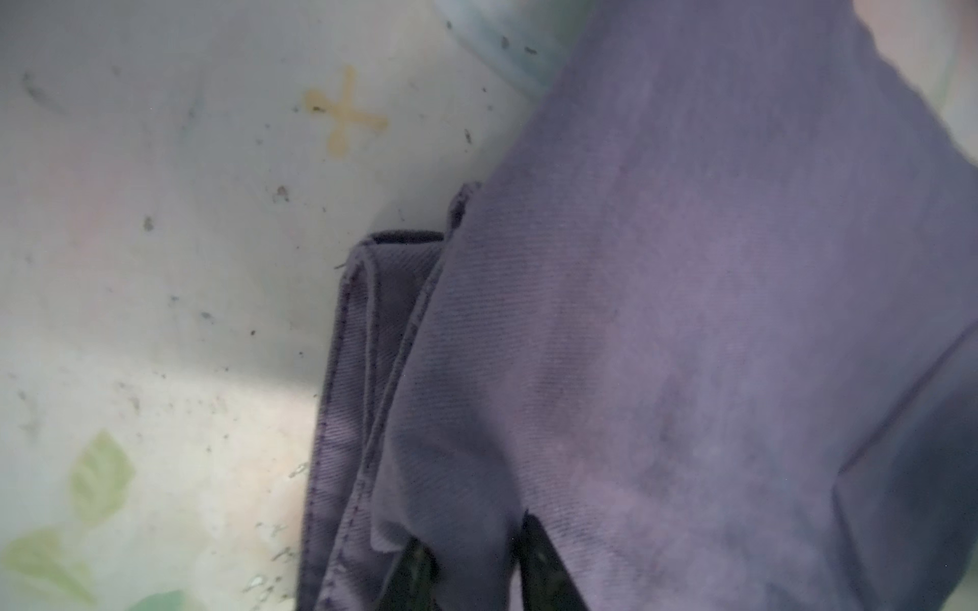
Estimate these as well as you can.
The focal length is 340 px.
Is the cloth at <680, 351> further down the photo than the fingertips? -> No.
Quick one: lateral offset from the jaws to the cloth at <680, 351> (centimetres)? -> Probably 6.7 centimetres right.
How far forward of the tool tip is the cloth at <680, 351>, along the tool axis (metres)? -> About 0.036 metres, forward only.
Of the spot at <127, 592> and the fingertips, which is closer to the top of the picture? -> The fingertips are closer to the top edge than the spot at <127, 592>.
